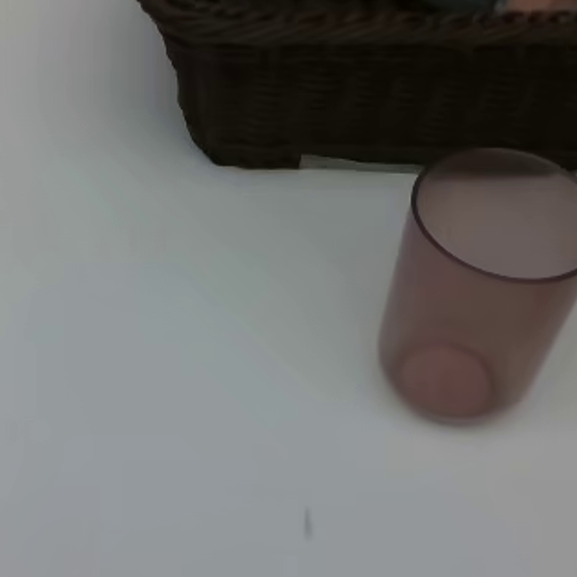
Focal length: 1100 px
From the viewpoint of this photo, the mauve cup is 0.425m away.
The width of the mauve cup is 0.064m.
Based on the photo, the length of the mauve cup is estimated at 0.105m.
